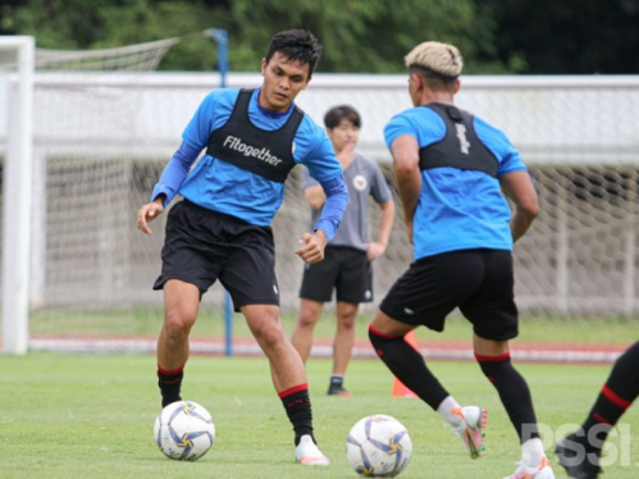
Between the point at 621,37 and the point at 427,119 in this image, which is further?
the point at 621,37

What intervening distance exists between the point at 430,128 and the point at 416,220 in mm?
432

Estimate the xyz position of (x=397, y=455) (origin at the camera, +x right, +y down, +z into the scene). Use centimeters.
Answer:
(34, 94, 1032)

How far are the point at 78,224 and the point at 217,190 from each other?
59.4 feet

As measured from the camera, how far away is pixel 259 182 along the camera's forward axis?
40.0 feet

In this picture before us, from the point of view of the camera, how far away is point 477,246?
10285 mm

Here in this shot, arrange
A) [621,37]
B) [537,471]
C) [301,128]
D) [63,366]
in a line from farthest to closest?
[621,37] → [63,366] → [301,128] → [537,471]

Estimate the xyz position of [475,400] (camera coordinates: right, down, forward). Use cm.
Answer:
(117, 120, 1769)

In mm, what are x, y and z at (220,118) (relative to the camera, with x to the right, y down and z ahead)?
(-507, -622, 12173)

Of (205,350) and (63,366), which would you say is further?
(205,350)

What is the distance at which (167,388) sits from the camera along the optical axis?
1256 cm

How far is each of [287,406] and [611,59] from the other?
159 ft

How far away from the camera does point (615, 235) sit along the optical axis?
35.4 meters

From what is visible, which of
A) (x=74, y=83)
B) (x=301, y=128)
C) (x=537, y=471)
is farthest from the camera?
(x=74, y=83)

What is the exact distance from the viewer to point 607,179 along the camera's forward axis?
106 feet

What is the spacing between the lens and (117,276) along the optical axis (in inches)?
1284

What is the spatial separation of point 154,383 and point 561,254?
18384 mm

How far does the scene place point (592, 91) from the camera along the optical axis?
29116 mm

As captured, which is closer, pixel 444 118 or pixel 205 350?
pixel 444 118

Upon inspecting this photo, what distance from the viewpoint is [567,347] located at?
30912 mm

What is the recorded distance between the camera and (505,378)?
10.6 m

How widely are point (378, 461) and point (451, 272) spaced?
0.88 metres

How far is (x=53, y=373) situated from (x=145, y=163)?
11.4 metres
